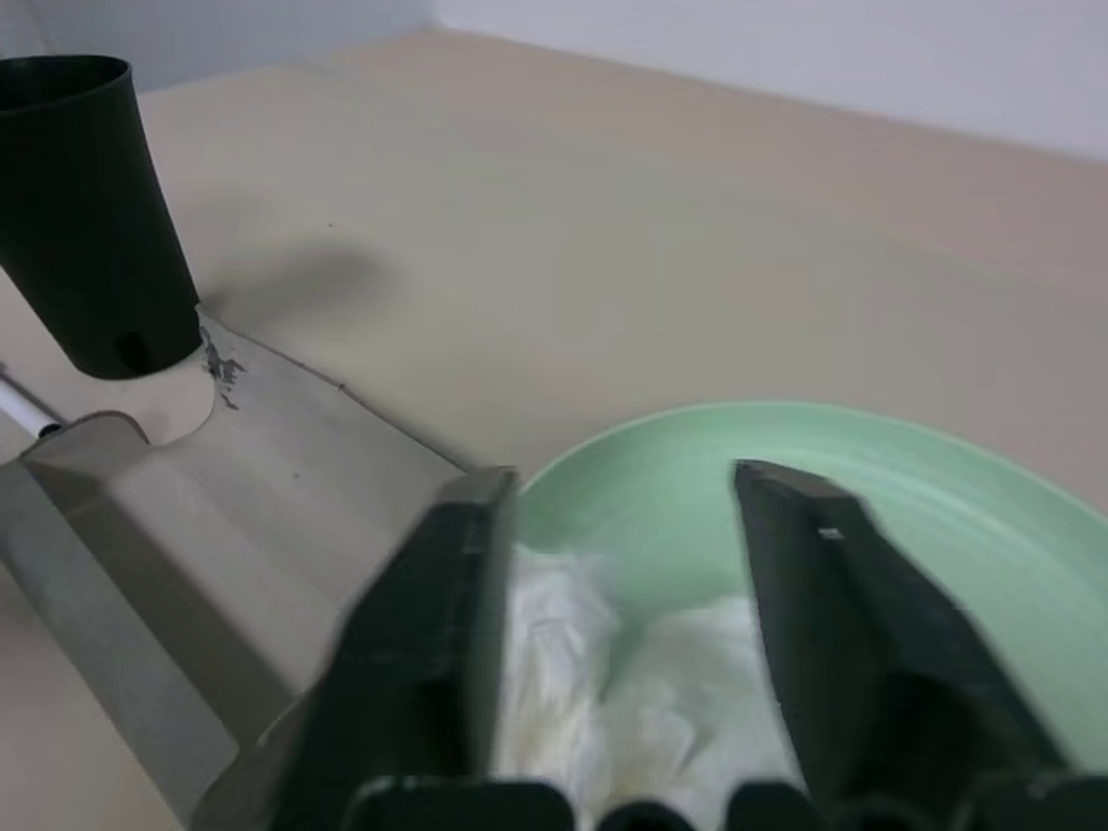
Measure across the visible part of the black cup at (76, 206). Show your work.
True span ≈ 13.3 cm
Edges: (33, 57), (126, 376)
Span in the image = √((126 - 33)² + (376 - 57)²) = 332 px
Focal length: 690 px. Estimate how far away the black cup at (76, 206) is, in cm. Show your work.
Depth = focal length × true span / span in the image = 690 × 13.3 / 332 = 27.6 cm
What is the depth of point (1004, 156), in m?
0.486
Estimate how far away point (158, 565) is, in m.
0.219
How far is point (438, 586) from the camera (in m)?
0.067
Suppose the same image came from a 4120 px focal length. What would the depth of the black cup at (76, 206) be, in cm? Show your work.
Depth = focal length × true span / span in the image = 4120 × 13.3 / 332 = 165.0 cm
